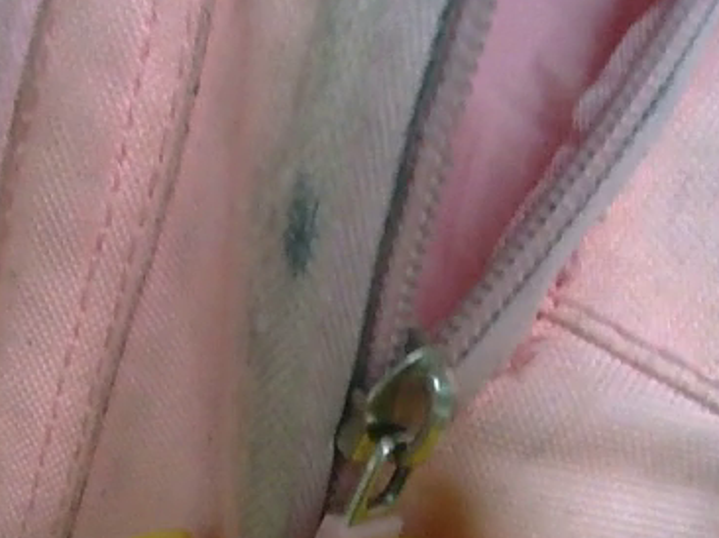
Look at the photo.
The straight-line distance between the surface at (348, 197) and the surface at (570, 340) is 3.2 centimetres.
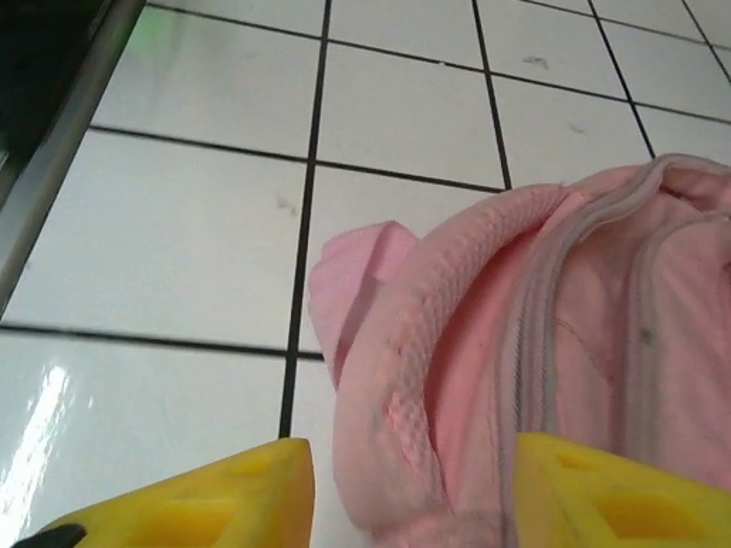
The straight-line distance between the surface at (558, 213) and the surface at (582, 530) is 14.9 centimetres.
